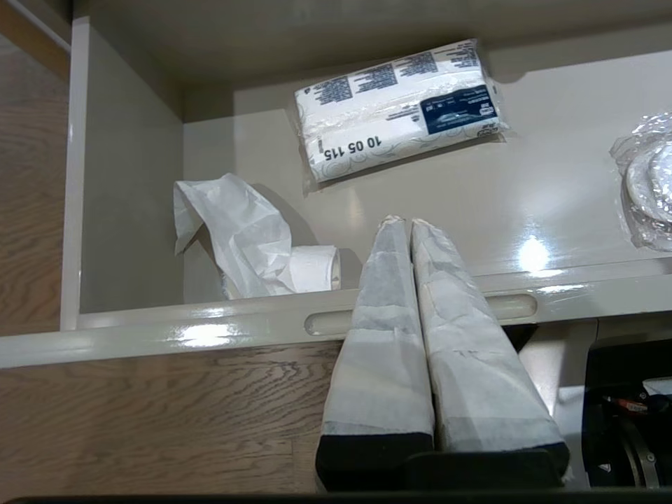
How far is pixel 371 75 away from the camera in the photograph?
0.471m

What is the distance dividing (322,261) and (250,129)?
0.197 meters

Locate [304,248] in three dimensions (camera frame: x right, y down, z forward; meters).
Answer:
(-0.028, -0.003, 0.439)

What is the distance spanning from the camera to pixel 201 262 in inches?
19.59

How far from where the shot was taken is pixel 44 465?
931 mm

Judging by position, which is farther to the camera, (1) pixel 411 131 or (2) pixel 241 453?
(2) pixel 241 453

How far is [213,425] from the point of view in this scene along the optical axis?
88.3 centimetres

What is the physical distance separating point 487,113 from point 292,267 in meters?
0.242

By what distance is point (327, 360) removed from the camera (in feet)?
2.842

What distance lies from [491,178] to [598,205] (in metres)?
0.108

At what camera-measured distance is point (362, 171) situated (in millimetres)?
487

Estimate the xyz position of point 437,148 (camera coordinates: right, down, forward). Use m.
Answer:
(0.107, -0.108, 0.467)

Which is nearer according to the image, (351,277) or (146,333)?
(146,333)

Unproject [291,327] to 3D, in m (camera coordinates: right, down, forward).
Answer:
(-0.028, 0.049, 0.296)

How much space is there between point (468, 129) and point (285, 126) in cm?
20.2

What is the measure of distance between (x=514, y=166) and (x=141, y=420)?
83.7cm

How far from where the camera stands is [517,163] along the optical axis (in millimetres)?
459

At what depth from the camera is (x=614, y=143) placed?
0.444m

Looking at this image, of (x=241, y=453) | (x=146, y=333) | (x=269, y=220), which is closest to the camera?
(x=146, y=333)

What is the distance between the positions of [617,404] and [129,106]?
64.3 centimetres

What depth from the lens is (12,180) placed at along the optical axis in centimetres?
108.6

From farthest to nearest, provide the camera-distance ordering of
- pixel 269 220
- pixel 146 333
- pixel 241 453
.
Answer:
pixel 241 453 → pixel 269 220 → pixel 146 333

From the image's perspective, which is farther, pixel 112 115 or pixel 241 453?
pixel 241 453
